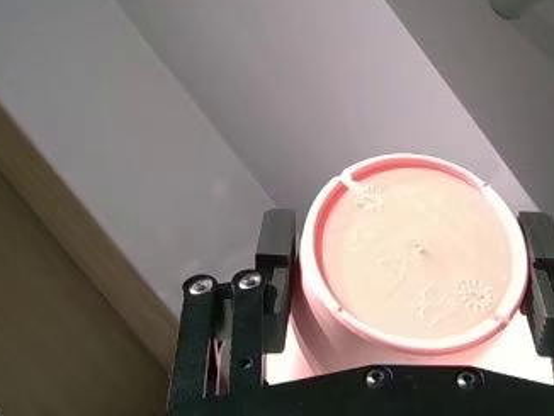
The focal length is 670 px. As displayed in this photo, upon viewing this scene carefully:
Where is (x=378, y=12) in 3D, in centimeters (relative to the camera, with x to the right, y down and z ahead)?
(10.3, -20.0, 66.5)

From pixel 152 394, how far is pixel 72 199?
0.359 m

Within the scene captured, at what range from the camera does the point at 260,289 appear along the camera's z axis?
153 millimetres

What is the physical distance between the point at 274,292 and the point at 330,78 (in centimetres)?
67.1

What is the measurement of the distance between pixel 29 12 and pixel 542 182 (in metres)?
0.813

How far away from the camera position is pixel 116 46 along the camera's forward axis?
1092mm

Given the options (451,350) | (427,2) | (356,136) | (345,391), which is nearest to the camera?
(345,391)

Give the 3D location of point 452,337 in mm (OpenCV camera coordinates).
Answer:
(38, 28, 145)

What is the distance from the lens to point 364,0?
26.41 inches

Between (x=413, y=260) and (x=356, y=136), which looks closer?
(x=413, y=260)

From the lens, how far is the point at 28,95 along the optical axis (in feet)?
3.460

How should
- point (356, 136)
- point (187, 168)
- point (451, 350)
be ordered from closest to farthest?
point (451, 350) → point (356, 136) → point (187, 168)

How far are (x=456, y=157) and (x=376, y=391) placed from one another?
2.060 ft

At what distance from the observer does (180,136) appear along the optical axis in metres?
1.108

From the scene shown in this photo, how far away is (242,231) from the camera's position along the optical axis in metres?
1.133

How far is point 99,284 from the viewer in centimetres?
115.1

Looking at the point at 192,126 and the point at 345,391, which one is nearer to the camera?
the point at 345,391

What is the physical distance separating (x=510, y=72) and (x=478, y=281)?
0.605 m

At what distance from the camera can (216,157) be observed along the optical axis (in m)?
1.124

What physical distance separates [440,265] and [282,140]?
0.843 metres

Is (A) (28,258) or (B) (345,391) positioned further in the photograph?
(A) (28,258)

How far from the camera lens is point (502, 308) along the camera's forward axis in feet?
0.485

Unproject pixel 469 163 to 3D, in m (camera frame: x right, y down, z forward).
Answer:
(0.208, -0.047, 0.703)
